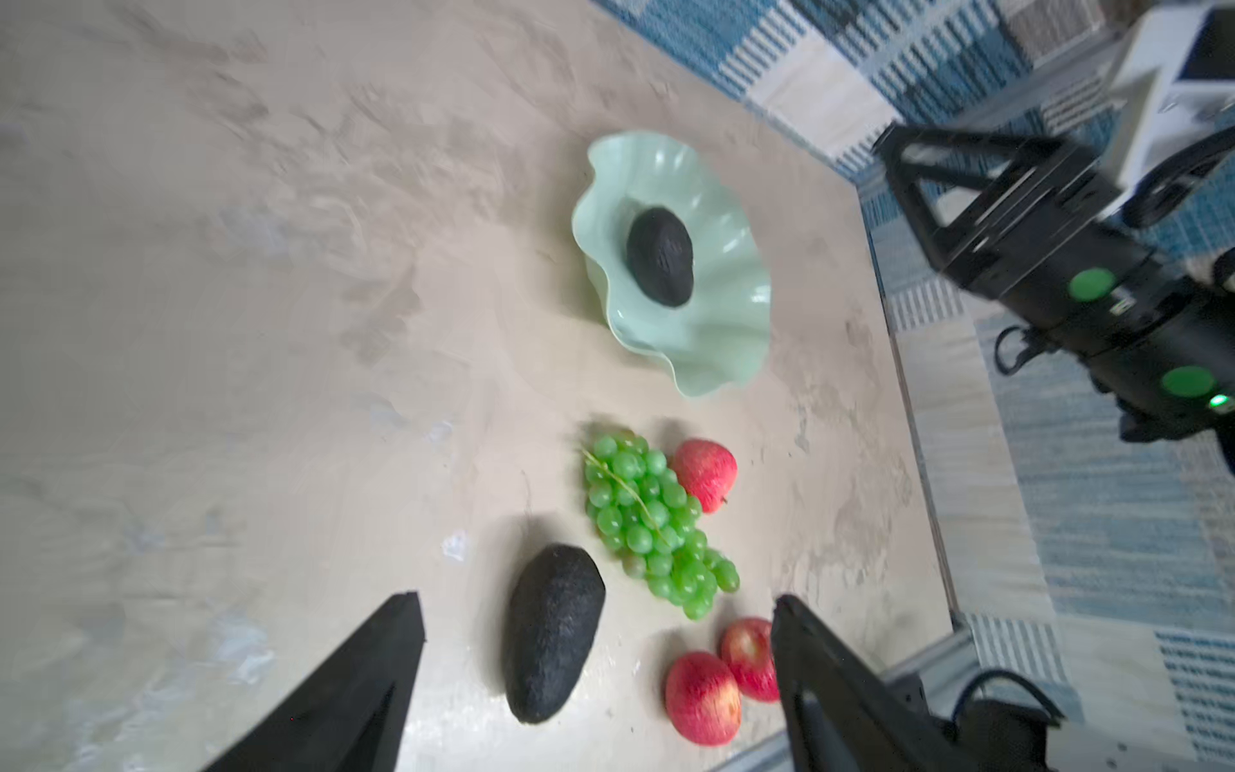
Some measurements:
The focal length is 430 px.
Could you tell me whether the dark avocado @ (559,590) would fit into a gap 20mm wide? no
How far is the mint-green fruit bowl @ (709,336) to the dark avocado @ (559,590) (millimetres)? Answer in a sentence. The estimated distance from the dark avocado @ (559,590) to the mint-green fruit bowl @ (709,336) is 271mm.
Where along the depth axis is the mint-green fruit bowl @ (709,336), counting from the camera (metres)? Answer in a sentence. Looking through the camera, the mint-green fruit bowl @ (709,336) is about 0.432m away.
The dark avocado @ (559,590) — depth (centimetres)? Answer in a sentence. The dark avocado @ (559,590) sits 25.6cm from the camera.
